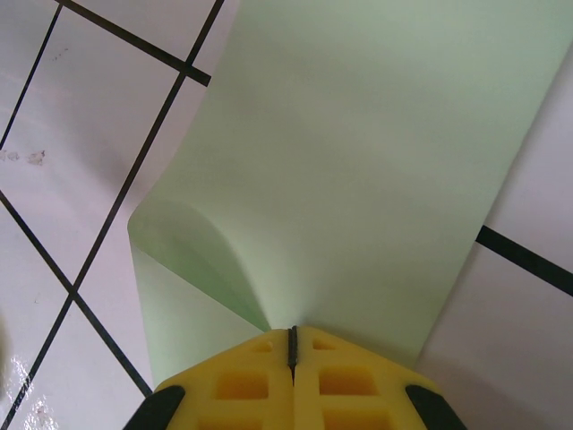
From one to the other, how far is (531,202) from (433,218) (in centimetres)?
2.0

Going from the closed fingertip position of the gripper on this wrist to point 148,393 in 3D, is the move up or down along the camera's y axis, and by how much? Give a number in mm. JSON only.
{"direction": "down", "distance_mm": 25}

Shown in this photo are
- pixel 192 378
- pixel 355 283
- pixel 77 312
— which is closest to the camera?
pixel 192 378

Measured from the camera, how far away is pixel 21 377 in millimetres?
154

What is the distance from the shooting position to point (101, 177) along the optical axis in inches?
5.63

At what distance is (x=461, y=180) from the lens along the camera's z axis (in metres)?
0.081

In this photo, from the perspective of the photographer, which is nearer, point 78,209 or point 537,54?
point 537,54

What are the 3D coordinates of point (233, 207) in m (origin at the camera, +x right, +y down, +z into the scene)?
(-0.017, -0.004, 0.111)

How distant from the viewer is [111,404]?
12.7 cm

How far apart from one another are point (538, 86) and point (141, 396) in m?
0.146

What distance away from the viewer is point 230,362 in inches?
2.84

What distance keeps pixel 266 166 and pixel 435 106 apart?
1.92 inches

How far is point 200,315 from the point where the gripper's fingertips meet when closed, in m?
0.035

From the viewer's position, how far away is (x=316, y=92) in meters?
0.101

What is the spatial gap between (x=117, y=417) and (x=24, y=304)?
0.246 feet

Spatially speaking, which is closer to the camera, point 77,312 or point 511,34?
point 511,34

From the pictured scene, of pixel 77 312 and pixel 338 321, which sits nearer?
pixel 338 321

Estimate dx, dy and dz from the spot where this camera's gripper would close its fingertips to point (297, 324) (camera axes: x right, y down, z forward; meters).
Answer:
(0.001, -0.005, 0.004)

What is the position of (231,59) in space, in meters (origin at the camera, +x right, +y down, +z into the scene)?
(-0.018, -0.053, 0.118)

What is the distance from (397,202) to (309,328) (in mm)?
38

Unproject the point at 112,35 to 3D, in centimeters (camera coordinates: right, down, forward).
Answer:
(-7.4, -7.8, 15.0)

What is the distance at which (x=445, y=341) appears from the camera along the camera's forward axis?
0.080 m

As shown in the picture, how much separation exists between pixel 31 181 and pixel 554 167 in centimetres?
20.1

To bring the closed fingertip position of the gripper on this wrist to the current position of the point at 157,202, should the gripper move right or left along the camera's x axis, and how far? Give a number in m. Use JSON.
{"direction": "left", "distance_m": 0.048}

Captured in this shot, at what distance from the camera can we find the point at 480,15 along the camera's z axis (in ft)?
0.275

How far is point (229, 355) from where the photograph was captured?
0.246ft

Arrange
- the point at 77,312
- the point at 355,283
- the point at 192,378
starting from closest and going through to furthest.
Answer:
the point at 192,378 < the point at 355,283 < the point at 77,312
